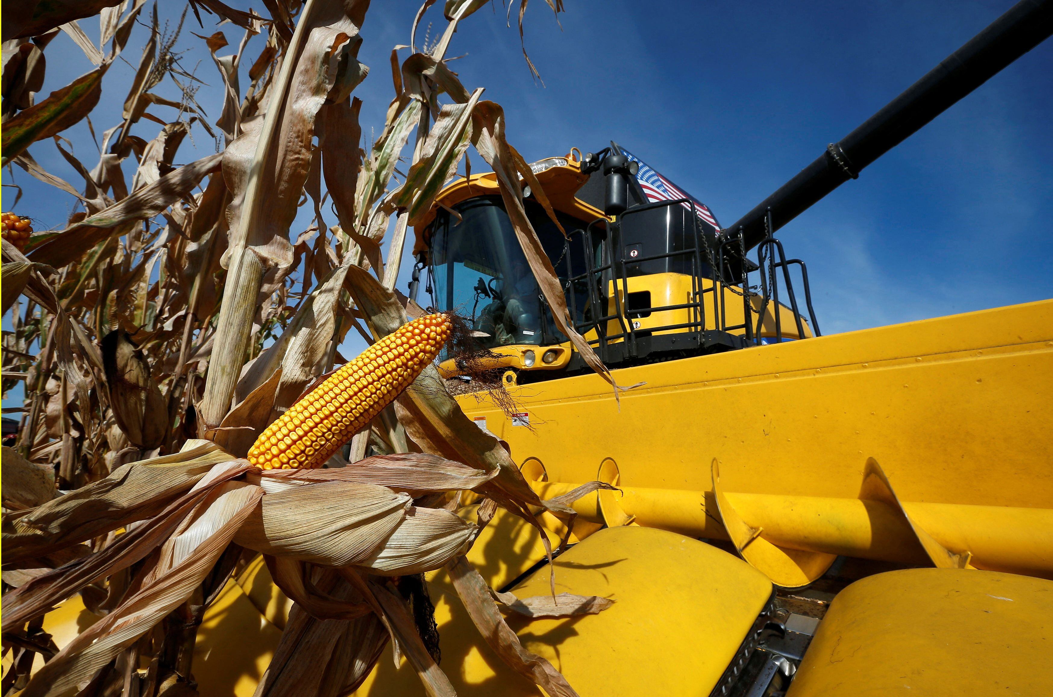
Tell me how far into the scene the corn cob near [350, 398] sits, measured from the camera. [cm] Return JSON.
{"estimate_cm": 41.9}
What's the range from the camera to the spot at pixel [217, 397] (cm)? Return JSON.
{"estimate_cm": 42.4}
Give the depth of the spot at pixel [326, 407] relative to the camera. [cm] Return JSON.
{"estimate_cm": 41.5}
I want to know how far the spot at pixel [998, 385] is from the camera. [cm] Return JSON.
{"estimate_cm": 58.2}
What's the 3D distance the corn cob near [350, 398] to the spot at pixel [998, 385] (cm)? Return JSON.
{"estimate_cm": 60.2}
